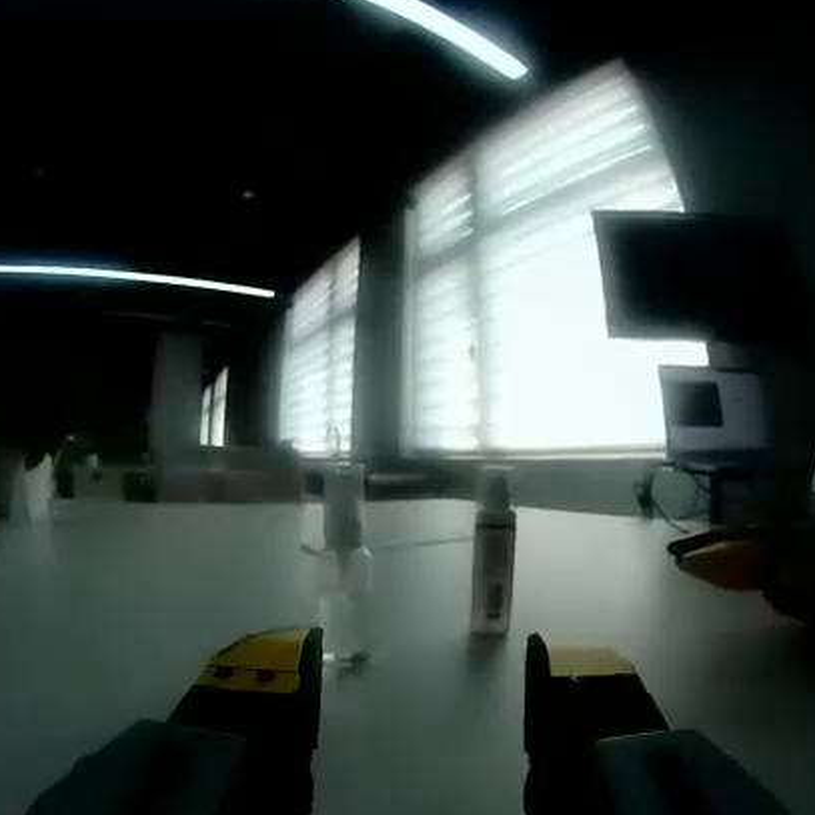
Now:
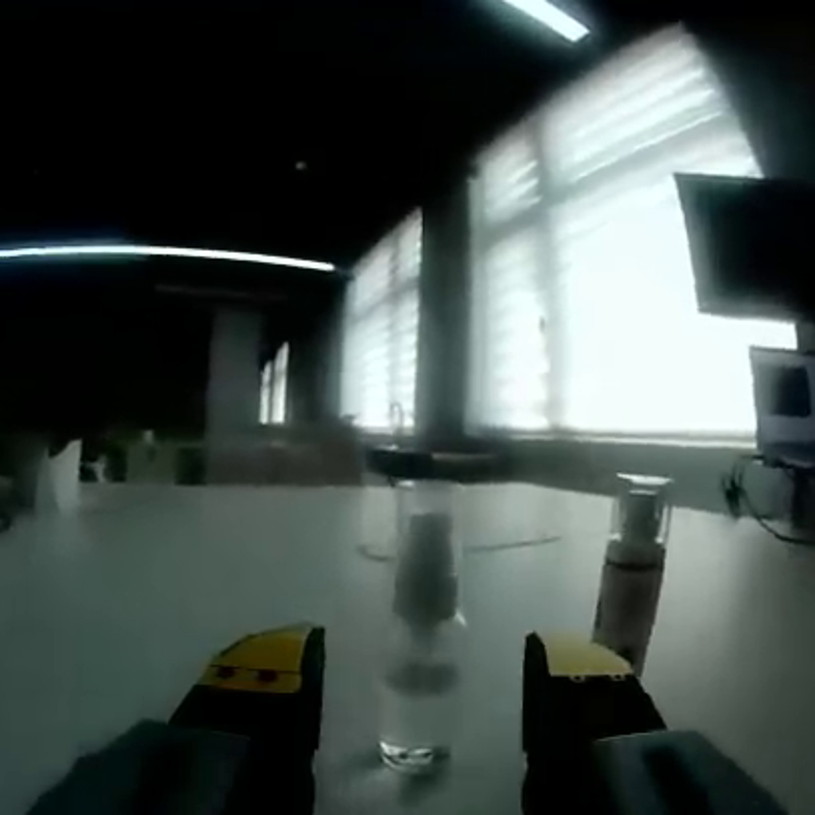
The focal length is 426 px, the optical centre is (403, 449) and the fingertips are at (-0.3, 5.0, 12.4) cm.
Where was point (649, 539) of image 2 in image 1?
[502, 506]
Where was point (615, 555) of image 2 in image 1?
[481, 519]
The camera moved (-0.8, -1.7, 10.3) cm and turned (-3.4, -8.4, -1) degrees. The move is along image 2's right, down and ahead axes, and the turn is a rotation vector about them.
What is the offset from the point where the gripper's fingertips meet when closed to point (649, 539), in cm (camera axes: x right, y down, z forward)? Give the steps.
Same point in image 1: (502, 506)
Lens distortion: too large to triangulate
Estimated depth ≈ 17.3 cm
Right of the camera ≈ 11.6 cm
Down from the camera ≈ 4.3 cm
From the fingertips = (right, down, depth) − fingertips = (11.6, 4.3, 17.3) − (-0.3, 5.0, 12.4) = (11.9, -0.7, 4.9) cm
Between the fingers? no
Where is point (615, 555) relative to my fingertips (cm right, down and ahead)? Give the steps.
Same point in image 1: (481, 519)
Lens distortion: too large to triangulate
Estimated depth ≈ 18.1 cm
Right of the camera ≈ 10.2 cm
Down from the camera ≈ 5.1 cm
From the fingertips = (right, down, depth) − fingertips = (10.2, 5.1, 18.1) − (-0.3, 5.0, 12.4) = (10.5, 0.1, 5.7) cm
Between the fingers? no
